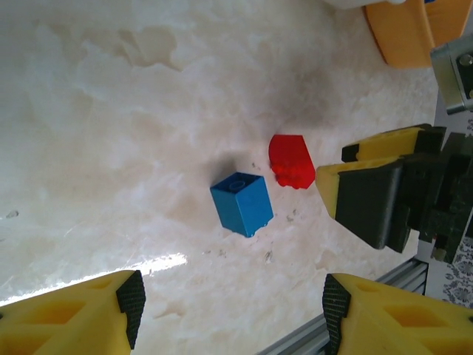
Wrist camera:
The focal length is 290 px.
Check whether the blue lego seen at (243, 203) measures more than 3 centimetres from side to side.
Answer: Yes.
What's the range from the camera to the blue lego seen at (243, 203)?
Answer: 8.5 inches.
